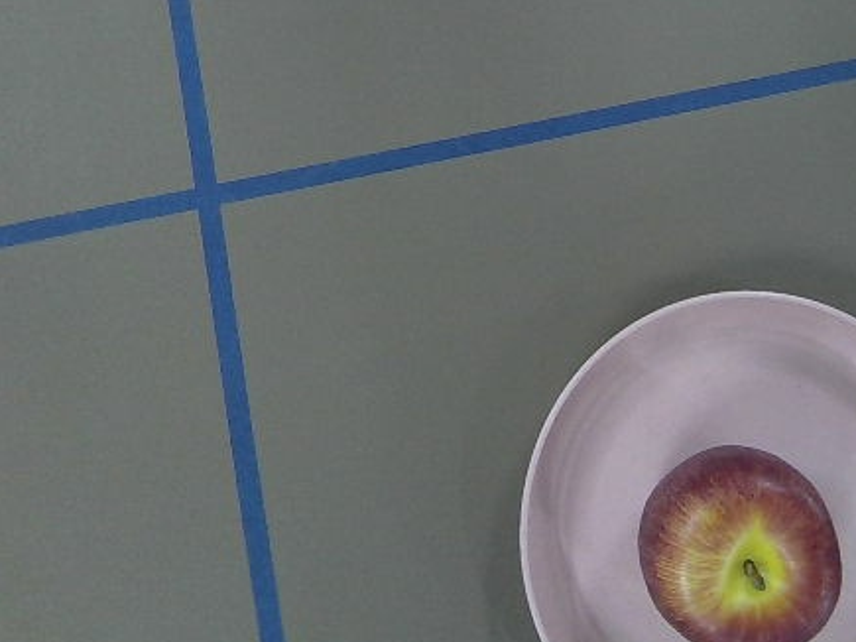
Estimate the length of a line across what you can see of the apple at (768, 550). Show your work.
Real size ≈ 7.5 cm
Edges: (638, 550), (839, 550)
Apparent size = 839 − 638 = 201 px
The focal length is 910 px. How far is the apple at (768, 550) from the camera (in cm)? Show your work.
Depth = focal length × real size / apparent size = 910 × 7.5 / 201 = 34.0 cm
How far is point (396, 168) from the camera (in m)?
0.435
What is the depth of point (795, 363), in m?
0.419
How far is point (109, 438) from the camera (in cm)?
40.3
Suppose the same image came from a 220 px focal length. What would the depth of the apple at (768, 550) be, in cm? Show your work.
Depth = focal length × real size / apparent size = 220 × 7.5 / 201 = 8.2 cm
